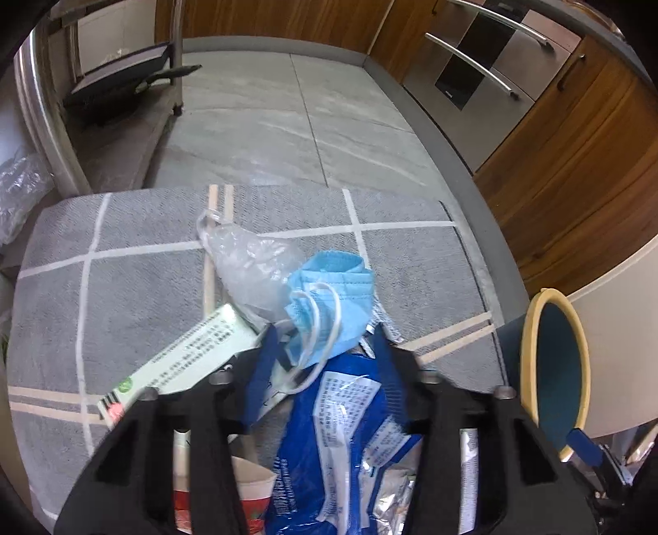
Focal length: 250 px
Please compute the straight-line distance between the spot at pixel 434,368 and the spot at pixel 394,308. Measure in cm. Write numbers in words.

six centimetres

Camera distance of the spot at pixel 158,378? Measure in cm. Write numbers in words.

twelve centimetres

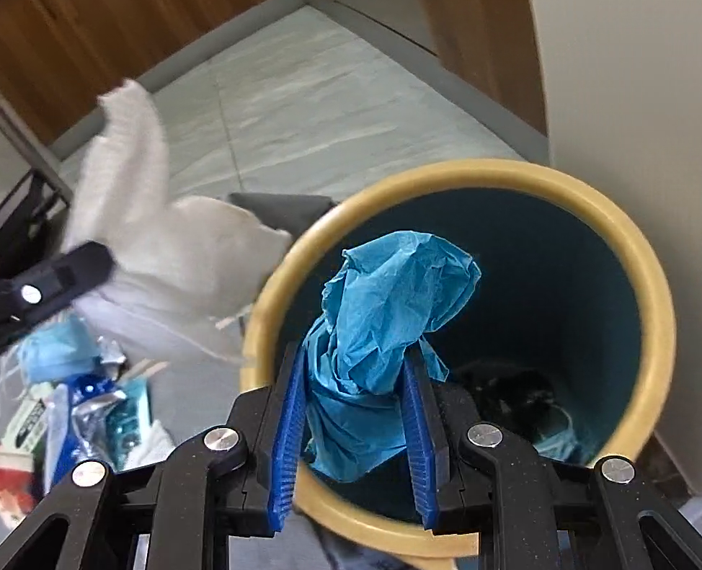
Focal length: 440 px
Please compute the straight-line distance between the spot at pixel 312,182 and the spot at pixel 8,149. Measure in cm. Write numbers in words.

one hundred twenty-five centimetres

Camera distance of the spot at pixel 312,182? Measure in cm. Write numbers in words.

eighty centimetres

